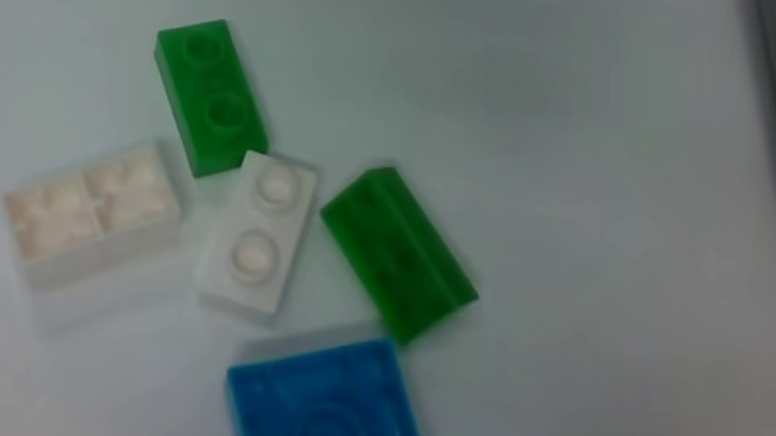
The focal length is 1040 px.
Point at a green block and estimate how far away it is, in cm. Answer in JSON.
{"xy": [216, 109], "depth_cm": 21.9}
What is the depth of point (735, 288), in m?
0.220
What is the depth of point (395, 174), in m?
0.217
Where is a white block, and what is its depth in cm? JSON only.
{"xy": [97, 216], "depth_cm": 20.9}
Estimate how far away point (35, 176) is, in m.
0.213
